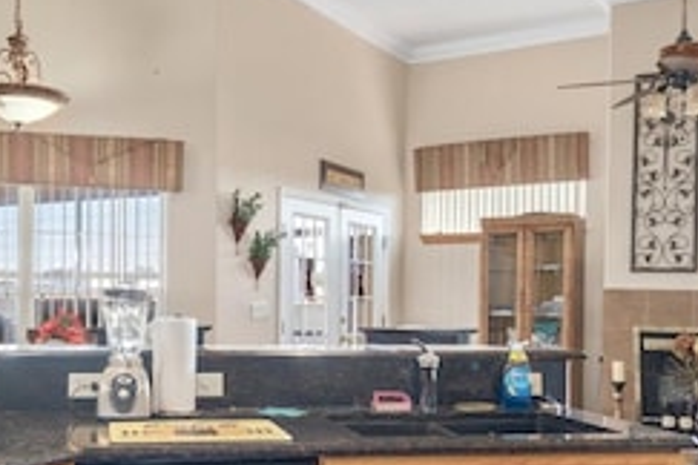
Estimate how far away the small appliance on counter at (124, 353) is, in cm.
237.9
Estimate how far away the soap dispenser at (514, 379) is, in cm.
265.6
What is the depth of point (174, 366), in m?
2.46
